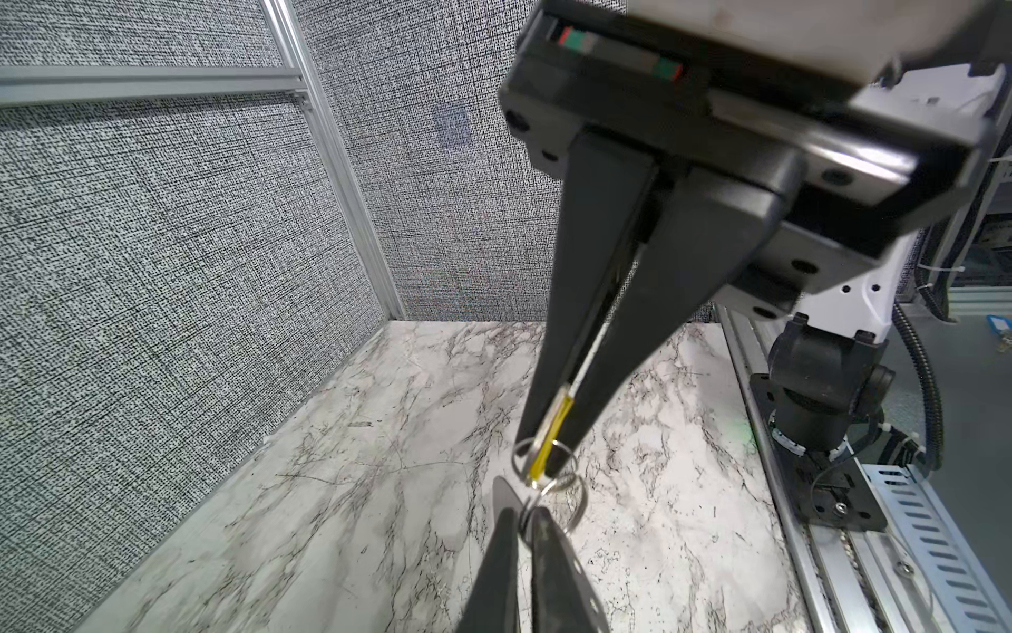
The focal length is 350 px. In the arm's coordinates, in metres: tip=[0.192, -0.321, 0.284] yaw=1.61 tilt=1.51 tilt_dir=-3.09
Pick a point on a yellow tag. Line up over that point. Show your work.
Yellow tag: pixel (567, 399)
Going straight down, the gripper lands: below the picture
Offset right in the picture ≈ 0.018 m
Offset up in the picture ≈ 0.014 m
Picture right, in the arm's axes = (cos(yaw), sin(yaw)) = (cos(1.61), sin(1.61)) = (-0.039, 0.999)
Picture up, in the arm's axes = (-sin(yaw), cos(yaw)) = (-0.999, -0.039)
Move = offset right · picture right + offset up · picture up = 0.018 · (-0.039, 0.999) + 0.014 · (-0.999, -0.039) = (-0.015, 0.017) m
Goal = tip + move = (0.192, -0.321) + (-0.015, 0.017) = (0.177, -0.304) m
Length of the move = √((-0.015)² + 0.017²) = 0.023 m
Already lined up (within 0.02 m)? 0.023 ≥ 0.02, so no
